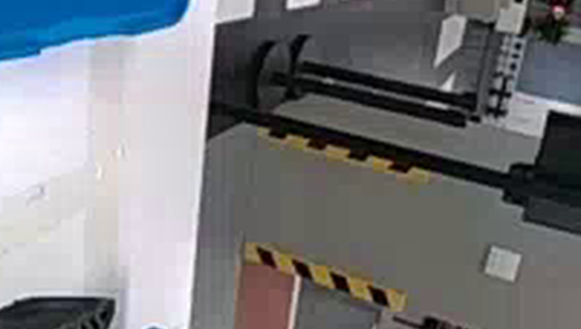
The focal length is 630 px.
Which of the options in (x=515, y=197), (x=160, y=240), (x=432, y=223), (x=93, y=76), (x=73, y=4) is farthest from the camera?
(x=432, y=223)

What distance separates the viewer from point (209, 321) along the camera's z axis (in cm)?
294.8

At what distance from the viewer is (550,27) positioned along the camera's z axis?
1053.1 centimetres

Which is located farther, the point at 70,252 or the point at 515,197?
the point at 515,197

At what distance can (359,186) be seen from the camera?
8.852ft

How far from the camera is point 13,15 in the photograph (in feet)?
1.300

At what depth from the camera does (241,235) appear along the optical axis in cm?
299.9

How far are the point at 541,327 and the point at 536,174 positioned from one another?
114.6cm

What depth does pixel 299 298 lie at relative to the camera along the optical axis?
163.91 inches

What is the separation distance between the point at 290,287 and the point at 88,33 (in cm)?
364.3

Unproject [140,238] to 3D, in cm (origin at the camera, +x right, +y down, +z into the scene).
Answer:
(-15.9, 7.8, 69.3)

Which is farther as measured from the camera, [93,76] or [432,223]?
[432,223]

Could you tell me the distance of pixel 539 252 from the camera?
246.1 cm

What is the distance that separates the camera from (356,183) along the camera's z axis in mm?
2700

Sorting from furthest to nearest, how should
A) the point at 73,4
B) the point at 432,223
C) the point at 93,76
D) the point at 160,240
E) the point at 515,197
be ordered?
the point at 432,223 → the point at 515,197 → the point at 160,240 → the point at 93,76 → the point at 73,4

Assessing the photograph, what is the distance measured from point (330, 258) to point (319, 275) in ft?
0.370

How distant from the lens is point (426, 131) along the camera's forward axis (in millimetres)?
2847

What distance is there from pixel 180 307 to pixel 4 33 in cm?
53.5

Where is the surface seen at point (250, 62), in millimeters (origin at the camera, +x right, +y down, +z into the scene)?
(-160, -426, 2578)

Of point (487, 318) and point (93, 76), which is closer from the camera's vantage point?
point (93, 76)

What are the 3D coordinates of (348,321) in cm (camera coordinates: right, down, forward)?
(54.7, 144.4, 583.4)

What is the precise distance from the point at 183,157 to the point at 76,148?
0.182 meters

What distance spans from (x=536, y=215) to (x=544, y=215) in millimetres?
25
